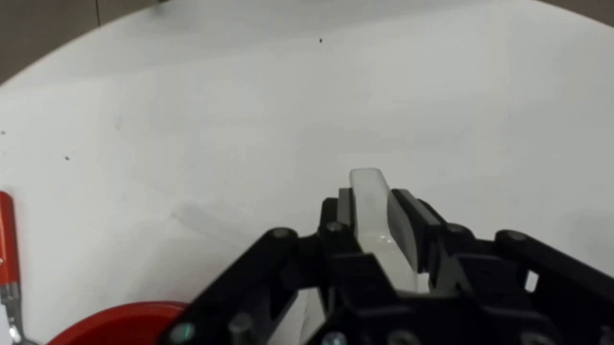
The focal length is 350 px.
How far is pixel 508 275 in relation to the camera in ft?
0.319

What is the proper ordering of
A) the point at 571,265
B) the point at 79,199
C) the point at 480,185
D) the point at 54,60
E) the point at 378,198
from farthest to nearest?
the point at 54,60, the point at 79,199, the point at 480,185, the point at 378,198, the point at 571,265

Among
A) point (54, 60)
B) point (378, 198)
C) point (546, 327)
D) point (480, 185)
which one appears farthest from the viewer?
point (54, 60)

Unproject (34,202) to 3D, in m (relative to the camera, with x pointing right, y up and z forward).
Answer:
(-0.247, -0.027, 0.319)

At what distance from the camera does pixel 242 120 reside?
1.025 ft

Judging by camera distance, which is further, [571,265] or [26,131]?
[26,131]

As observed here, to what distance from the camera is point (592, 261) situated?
0.794 ft

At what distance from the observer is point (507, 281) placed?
0.094 m

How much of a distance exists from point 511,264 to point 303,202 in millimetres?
183

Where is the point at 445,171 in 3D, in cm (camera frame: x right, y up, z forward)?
(10.7, 0.1, 27.3)

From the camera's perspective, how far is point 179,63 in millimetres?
340

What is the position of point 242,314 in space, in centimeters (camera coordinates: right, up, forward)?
(-1.6, -3.5, 8.7)

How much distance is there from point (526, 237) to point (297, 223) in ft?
0.590

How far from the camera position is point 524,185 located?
0.262 metres

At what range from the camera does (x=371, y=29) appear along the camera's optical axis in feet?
1.045

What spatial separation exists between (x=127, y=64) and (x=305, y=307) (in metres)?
0.287

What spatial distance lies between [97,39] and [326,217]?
1.156ft

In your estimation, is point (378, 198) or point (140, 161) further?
point (140, 161)

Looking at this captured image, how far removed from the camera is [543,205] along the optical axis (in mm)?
256

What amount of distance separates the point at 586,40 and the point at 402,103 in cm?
15.5

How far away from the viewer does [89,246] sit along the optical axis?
0.300 m

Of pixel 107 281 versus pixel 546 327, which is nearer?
pixel 546 327

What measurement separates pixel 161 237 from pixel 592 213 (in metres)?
0.327
